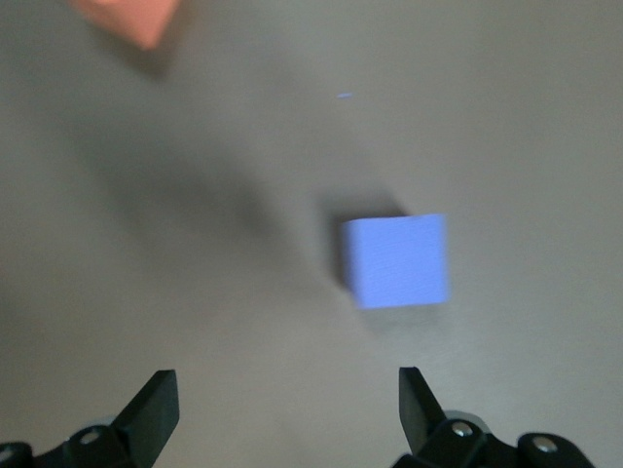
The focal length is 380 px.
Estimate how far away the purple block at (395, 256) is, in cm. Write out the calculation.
Physical size ≈ 5.8 cm
Edges: (393, 217), (398, 305)
Apparent size = √((398 - 393)² + (305 - 217)²) = 88 px
Distance = focal length · physical size / apparent size = 380 · 5.8 / 88 = 25.0 cm
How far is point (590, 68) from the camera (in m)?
0.314
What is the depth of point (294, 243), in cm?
30.6
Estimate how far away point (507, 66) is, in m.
0.312
